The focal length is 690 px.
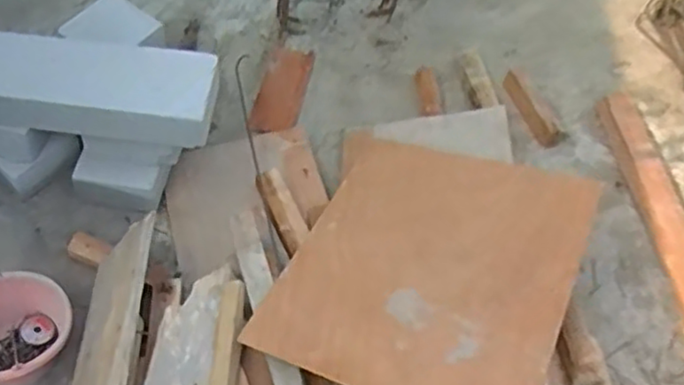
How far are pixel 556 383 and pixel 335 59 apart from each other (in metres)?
1.10

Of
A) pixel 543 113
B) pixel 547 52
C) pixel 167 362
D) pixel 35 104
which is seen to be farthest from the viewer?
pixel 547 52

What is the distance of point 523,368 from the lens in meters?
1.25

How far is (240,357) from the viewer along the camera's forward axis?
4.260 ft

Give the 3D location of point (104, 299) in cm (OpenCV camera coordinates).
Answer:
(-49.0, 22.0, 134.3)

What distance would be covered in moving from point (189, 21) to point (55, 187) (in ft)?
2.42

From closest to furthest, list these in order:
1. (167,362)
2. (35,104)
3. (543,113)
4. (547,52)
(167,362) → (35,104) → (543,113) → (547,52)

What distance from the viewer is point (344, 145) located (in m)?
1.84

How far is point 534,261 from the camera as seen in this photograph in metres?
1.46

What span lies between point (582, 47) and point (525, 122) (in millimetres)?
488

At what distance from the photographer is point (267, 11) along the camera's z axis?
2245 mm

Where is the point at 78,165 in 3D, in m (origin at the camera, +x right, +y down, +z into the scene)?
(-0.651, -0.070, 1.611)

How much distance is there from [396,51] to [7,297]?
133.2 cm

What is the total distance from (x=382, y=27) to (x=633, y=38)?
762mm

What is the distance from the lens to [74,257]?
4.988ft

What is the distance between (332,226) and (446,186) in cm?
28.9

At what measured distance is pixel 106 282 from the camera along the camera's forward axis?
4.477ft

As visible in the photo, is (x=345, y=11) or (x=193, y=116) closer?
(x=193, y=116)

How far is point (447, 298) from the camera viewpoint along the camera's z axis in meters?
1.38

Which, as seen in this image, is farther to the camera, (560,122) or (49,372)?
(560,122)

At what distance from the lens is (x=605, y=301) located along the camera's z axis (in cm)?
170.8

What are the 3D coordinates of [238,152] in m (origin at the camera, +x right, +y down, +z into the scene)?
(-0.267, -0.101, 1.730)
